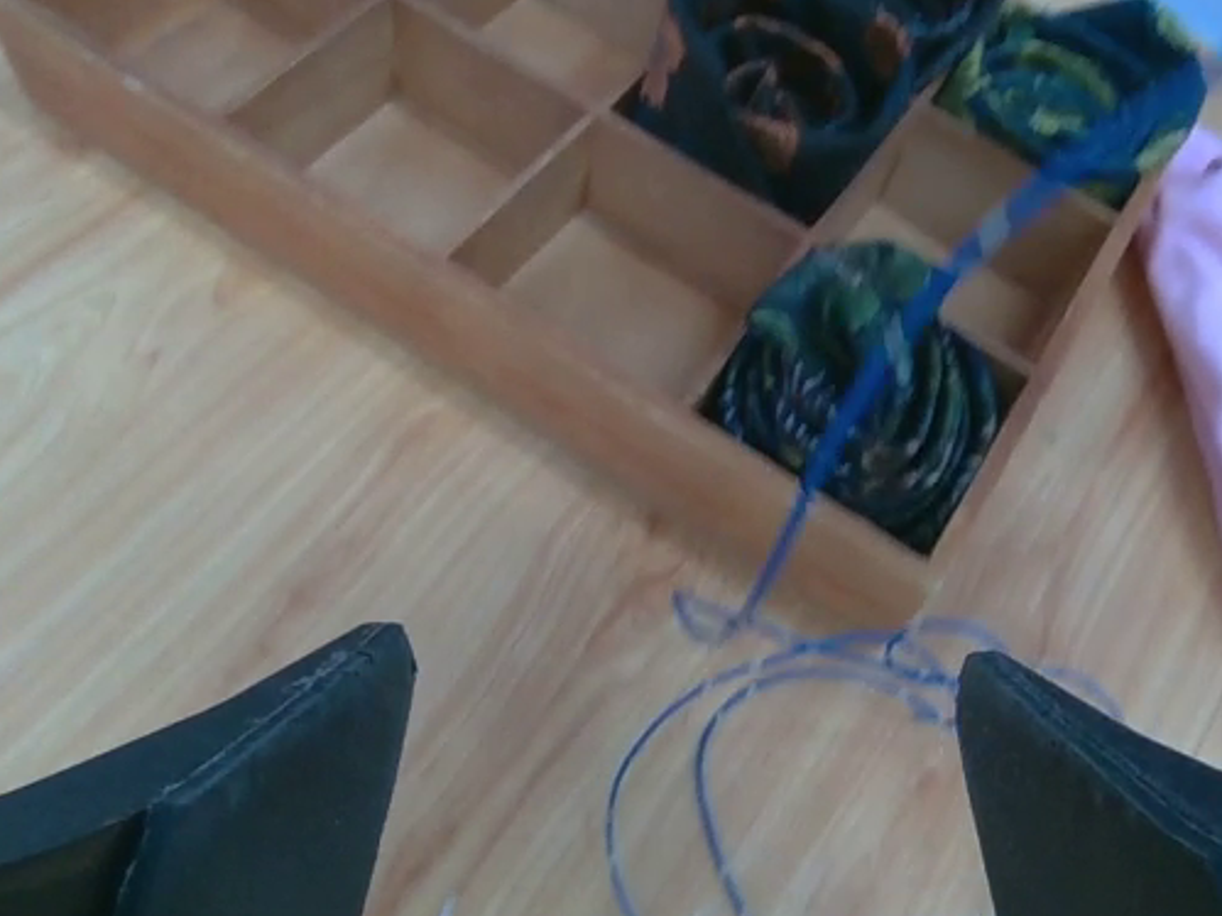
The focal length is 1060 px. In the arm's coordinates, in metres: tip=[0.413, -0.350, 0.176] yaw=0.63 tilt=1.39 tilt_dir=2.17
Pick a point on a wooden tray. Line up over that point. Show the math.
Wooden tray: at (353, 86)
Where the gripper would land: (600, 888)
Gap right in the picture ≈ -0.105 m
Gap up in the picture ≈ 0.261 m
Picture right, in the arm's axes = (cos(yaw), sin(yaw)) = (cos(0.63), sin(0.63)) = (0.808, 0.589)
Picture up, in the arm's axes = (-sin(yaw), cos(yaw)) = (-0.589, 0.808)
Move = gap right * picture right + gap up * picture up = -0.105 * (0.808, 0.589) + 0.261 * (-0.589, 0.808) = (-0.239, 0.149) m
Goal = tip + move = (0.413, -0.350) + (-0.239, 0.149) = (0.174, -0.201) m
Distance to move = sqrt((-0.239)^2 + 0.149^2) = 0.282 m
Lined up to begin with (within 0.02 m)? 0.282 >= 0.02, so no
